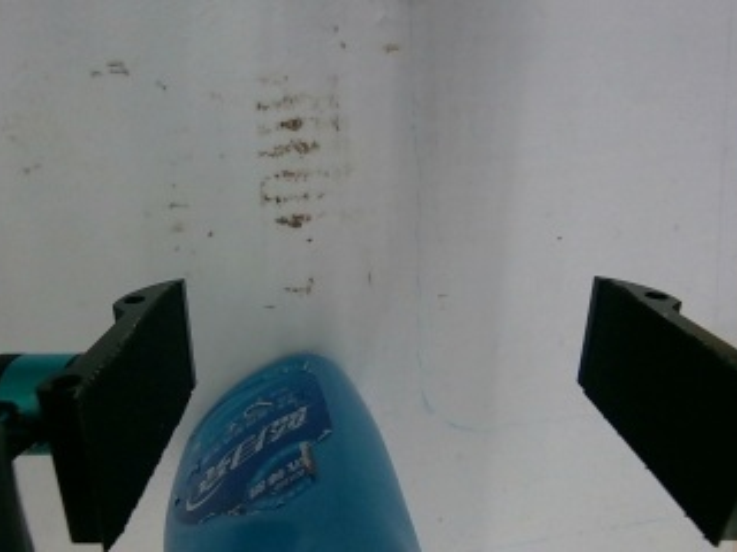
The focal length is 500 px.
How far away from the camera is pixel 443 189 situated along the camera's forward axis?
10.11 inches

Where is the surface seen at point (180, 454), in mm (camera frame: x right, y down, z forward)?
(-92, 88, 239)

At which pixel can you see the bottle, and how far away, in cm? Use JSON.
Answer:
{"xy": [295, 458], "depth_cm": 15.4}

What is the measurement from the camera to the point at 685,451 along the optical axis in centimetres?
8.0

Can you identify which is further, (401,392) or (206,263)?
(401,392)

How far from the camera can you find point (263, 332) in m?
0.24

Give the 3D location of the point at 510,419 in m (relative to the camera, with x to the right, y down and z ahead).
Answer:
(0.078, 0.079, 0.282)

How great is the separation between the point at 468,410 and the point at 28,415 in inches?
9.38

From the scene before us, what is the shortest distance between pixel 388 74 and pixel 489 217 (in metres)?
0.09

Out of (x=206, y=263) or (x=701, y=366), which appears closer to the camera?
(x=701, y=366)

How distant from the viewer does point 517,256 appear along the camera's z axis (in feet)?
0.89

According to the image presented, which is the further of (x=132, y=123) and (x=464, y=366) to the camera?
(x=464, y=366)

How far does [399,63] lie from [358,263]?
9.9 cm

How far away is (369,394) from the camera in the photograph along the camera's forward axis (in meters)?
0.26

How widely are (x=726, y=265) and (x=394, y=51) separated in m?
0.23

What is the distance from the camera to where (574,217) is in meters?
0.28

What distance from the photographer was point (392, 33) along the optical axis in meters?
0.24

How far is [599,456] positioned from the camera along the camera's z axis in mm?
298
